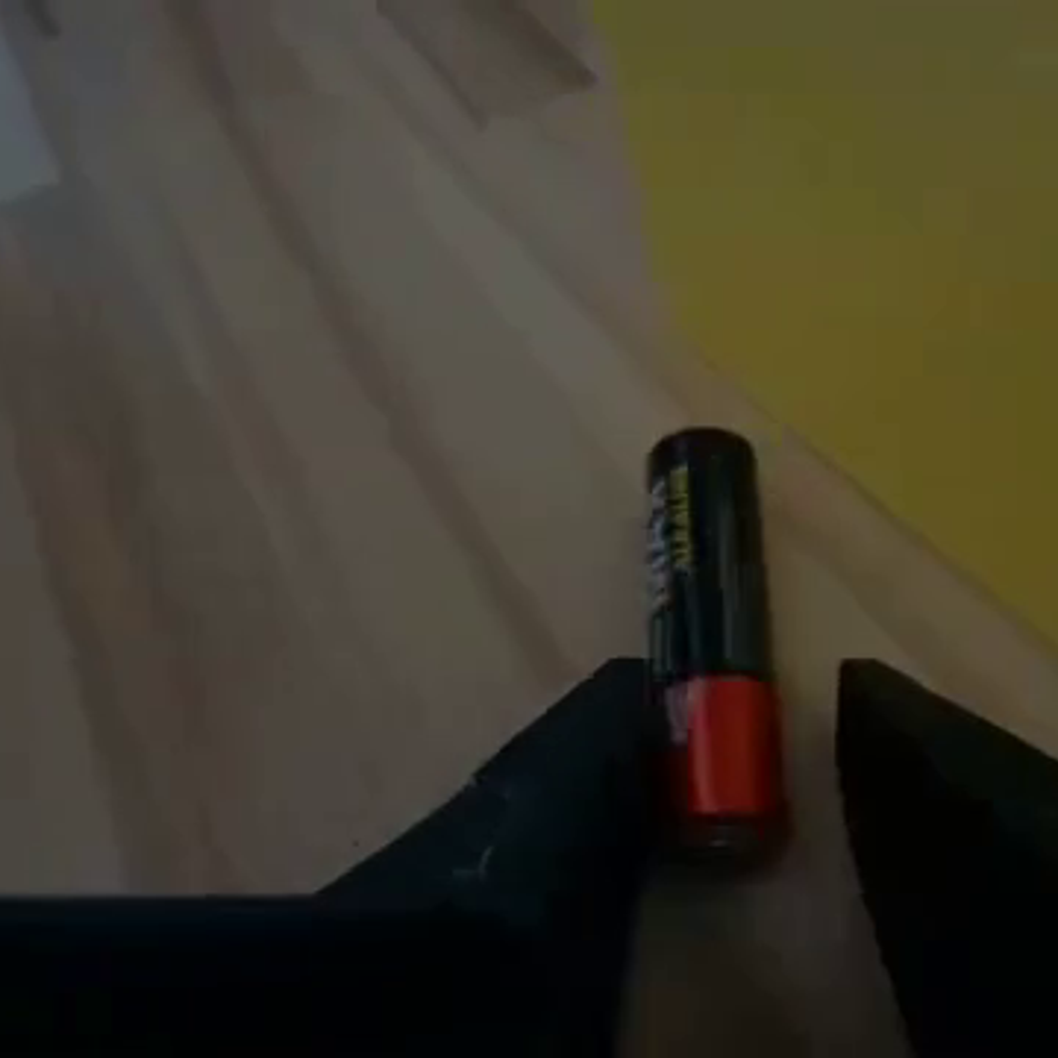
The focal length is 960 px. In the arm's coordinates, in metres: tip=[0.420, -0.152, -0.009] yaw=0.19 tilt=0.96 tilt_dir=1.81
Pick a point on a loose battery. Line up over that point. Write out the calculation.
Loose battery: pixel (703, 624)
Going straight down, the gripper lands at: (740, 694)
Gap right in the picture ≈ -0.004 m
Gap up in the picture ≈ 0.003 m
Picture right, in the arm's axes = (cos(yaw), sin(yaw)) = (cos(0.19), sin(0.19)) = (0.982, 0.189)
Picture up, in the arm's axes = (-sin(yaw), cos(yaw)) = (-0.189, 0.982)
Move = gap right × picture right + gap up × picture up = -0.004 × (0.982, 0.189) + 0.003 × (-0.189, 0.982) = (-0.004, 0.002) m
Goal = tip + move = (0.420, -0.152) + (-0.004, 0.002) = (0.416, -0.150) m
Length of the move = √((-0.004)² + 0.002²) = 0.004 m
Lined up before the move (within 0.02 m)? 0.004 < 0.02, so yes
